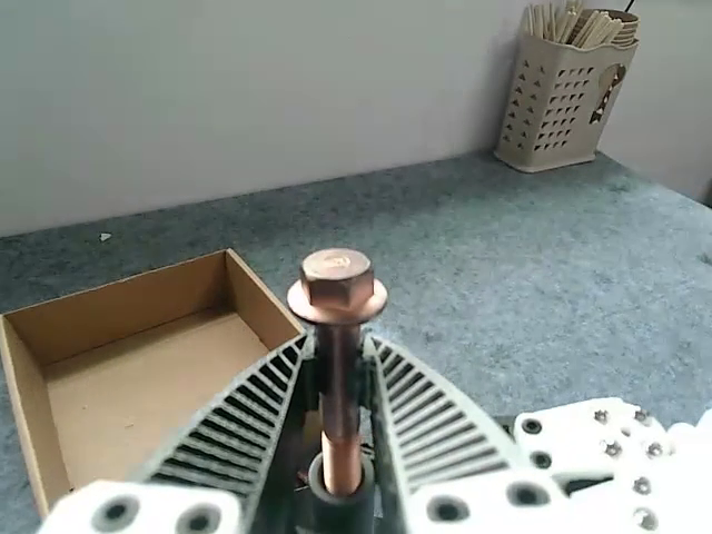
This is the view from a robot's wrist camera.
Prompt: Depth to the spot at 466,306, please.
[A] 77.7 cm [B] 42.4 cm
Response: B

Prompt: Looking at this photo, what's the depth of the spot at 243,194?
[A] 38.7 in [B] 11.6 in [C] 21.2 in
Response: C

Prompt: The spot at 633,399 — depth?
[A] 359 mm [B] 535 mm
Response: A

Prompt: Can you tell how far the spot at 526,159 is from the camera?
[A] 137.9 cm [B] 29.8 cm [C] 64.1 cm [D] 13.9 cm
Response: C

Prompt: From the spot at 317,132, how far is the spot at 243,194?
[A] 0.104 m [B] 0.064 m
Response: A

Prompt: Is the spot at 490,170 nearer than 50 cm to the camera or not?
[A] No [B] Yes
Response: A

